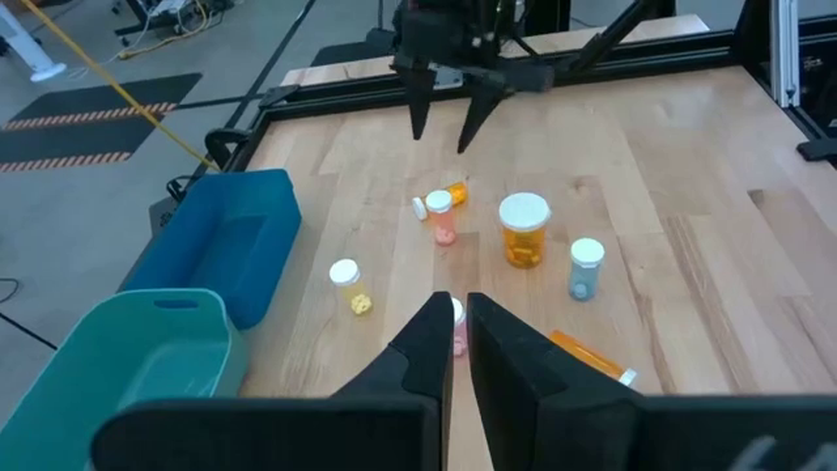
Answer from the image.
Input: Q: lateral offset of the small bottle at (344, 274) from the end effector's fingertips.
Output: 81 millimetres to the left.
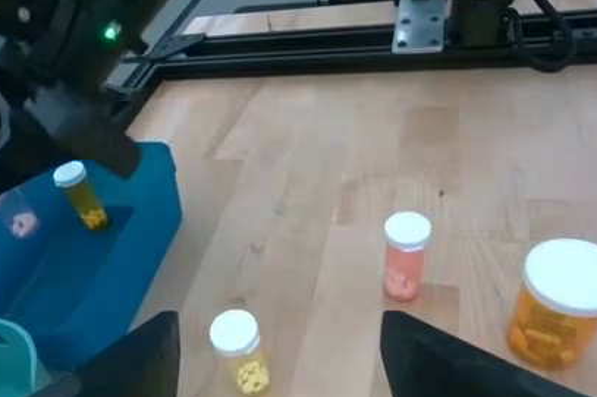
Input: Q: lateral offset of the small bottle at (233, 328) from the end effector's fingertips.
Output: 14 millimetres to the left.
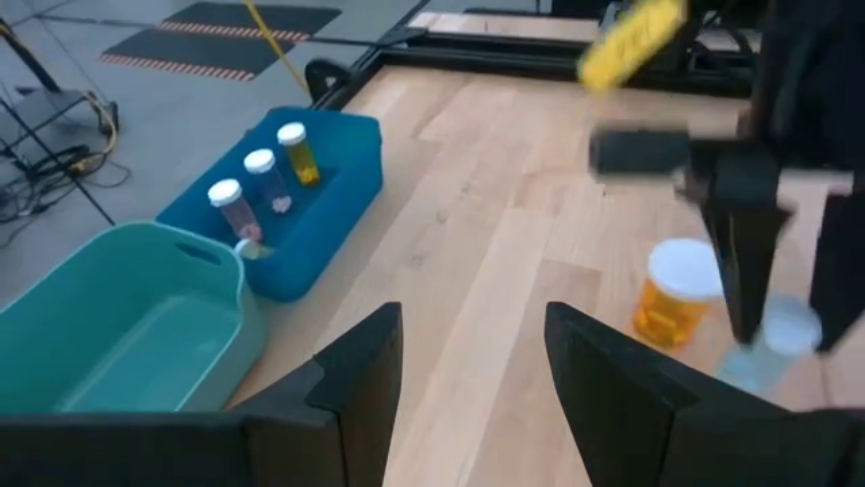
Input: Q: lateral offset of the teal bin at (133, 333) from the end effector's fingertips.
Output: 255 millimetres to the left.
